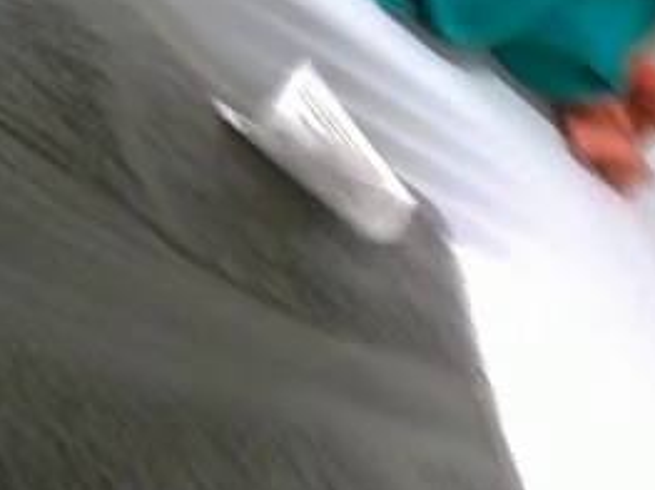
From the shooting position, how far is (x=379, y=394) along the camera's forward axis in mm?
268

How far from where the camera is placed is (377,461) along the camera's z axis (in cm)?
24.9

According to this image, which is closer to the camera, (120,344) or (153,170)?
(120,344)

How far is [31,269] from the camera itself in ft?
0.68

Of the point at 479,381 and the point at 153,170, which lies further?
the point at 479,381

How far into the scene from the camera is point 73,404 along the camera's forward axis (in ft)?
0.63

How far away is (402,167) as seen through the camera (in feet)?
1.19

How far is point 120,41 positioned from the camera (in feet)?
0.91

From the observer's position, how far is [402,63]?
0.42 meters

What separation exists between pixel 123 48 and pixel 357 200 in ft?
0.27

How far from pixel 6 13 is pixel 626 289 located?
32.7 centimetres

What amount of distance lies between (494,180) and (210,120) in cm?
16.8

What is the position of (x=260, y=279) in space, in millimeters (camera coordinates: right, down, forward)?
(-17, 9, 262)

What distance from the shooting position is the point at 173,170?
262mm

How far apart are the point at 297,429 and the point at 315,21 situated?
0.19m

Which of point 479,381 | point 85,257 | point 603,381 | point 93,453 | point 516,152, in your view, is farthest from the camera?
point 516,152

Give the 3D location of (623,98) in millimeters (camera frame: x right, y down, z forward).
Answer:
(175, -86, 569)

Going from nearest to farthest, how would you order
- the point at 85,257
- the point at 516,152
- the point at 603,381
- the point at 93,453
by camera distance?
1. the point at 93,453
2. the point at 85,257
3. the point at 603,381
4. the point at 516,152

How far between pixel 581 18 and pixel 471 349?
0.746 feet

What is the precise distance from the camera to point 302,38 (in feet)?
1.19

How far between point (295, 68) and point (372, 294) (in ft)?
0.31

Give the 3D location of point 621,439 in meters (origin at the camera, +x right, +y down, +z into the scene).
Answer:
(0.114, 0.075, 0.369)

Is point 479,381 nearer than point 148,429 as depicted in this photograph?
No
